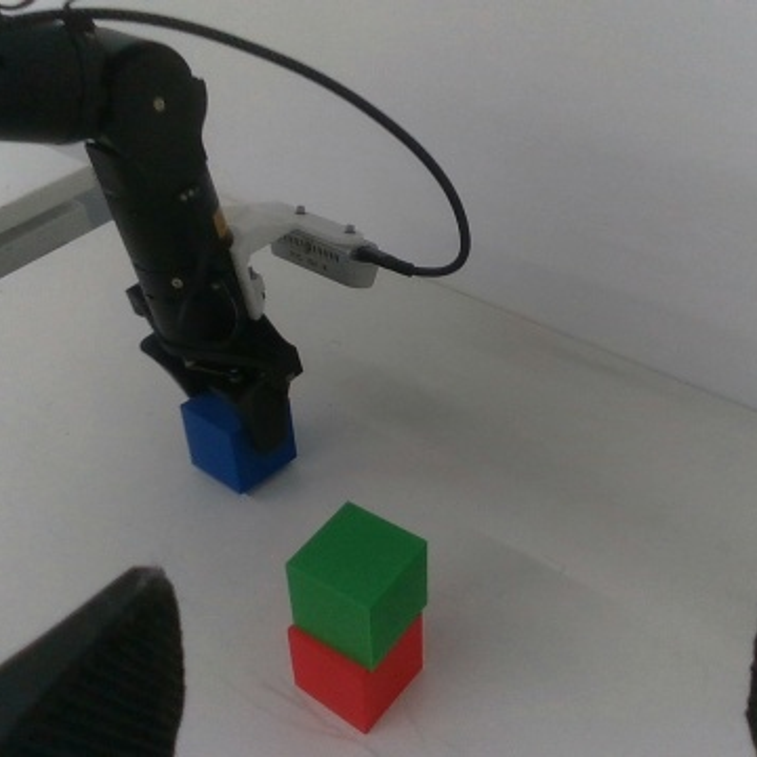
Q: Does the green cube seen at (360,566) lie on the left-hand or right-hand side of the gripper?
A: left
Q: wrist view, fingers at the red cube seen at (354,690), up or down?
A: down
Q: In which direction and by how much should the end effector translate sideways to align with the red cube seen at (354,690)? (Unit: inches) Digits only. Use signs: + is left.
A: 1.7
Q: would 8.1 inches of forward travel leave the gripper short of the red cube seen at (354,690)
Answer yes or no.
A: yes
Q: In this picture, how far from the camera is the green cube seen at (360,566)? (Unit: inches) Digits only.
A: 17.7
